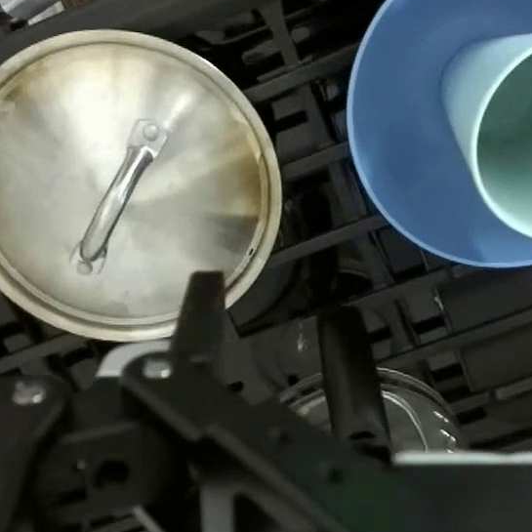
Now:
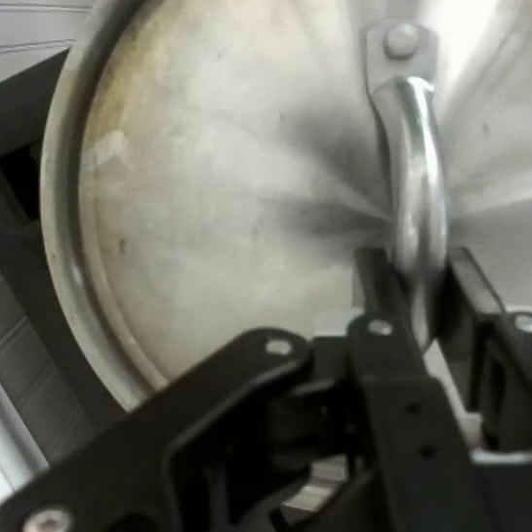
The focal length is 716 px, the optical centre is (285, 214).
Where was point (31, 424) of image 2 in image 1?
out of view
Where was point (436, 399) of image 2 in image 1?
on the gripper
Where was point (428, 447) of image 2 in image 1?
on the gripper
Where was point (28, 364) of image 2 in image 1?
out of view
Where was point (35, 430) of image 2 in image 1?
out of view
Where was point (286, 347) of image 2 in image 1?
on the gripper
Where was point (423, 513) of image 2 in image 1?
on the gripper
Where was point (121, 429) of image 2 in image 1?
on the gripper
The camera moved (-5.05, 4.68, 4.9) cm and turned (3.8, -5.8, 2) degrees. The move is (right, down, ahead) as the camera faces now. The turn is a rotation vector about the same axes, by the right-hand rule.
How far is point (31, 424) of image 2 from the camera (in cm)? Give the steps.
Match in image 1: out of view, so can't triangulate
Depth ≈ 53.2 cm
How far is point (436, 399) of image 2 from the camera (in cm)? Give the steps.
Match in image 1: it moves with the camera, so can't triangulate
Depth ≈ 9.9 cm
